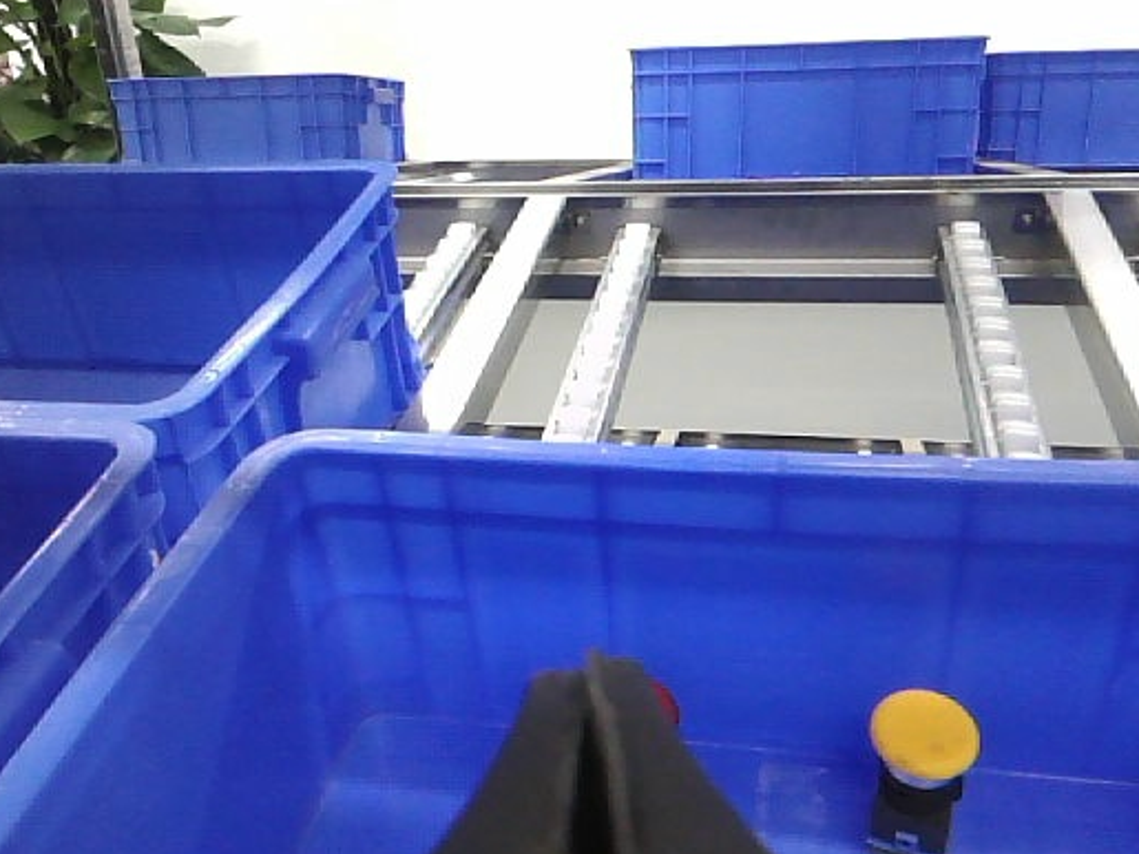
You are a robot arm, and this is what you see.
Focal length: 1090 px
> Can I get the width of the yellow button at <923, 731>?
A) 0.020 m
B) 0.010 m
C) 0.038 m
C)
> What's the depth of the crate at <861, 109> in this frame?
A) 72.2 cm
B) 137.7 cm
B)
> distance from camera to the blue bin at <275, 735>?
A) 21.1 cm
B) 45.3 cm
B)
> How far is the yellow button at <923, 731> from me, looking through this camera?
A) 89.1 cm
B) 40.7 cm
B)
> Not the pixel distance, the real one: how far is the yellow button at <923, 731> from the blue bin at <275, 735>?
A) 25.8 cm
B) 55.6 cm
A)
